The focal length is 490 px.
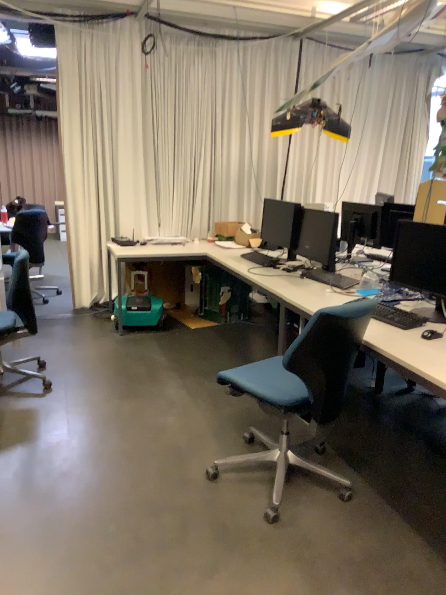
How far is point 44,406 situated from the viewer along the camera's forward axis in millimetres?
3021

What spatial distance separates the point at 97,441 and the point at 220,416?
752 millimetres

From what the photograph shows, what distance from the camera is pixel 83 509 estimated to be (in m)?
2.14

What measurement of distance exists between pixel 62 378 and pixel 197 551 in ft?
6.08

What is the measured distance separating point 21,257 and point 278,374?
183 cm

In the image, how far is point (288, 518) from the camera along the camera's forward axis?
2.13m

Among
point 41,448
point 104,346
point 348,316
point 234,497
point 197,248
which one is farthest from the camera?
point 197,248

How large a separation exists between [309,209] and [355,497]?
219cm

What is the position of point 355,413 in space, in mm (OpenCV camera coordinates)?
(819, 734, 3062)

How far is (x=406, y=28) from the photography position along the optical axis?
359 cm

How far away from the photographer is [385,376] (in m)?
3.50

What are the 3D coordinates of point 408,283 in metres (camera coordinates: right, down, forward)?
(1.01, -0.07, 2.69)

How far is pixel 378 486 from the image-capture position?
7.75 feet

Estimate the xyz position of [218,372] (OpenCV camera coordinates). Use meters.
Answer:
(-0.03, 0.45, 2.91)

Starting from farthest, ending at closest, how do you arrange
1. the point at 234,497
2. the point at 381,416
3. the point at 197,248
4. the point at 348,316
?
the point at 197,248 > the point at 381,416 > the point at 234,497 > the point at 348,316

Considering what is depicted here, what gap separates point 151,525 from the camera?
206 cm

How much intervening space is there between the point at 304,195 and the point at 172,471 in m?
3.37

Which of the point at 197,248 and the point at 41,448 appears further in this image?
the point at 197,248

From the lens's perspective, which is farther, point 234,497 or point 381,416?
point 381,416

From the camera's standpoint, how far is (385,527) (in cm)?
209

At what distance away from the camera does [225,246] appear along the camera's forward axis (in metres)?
4.72

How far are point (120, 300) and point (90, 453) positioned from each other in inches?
85.4
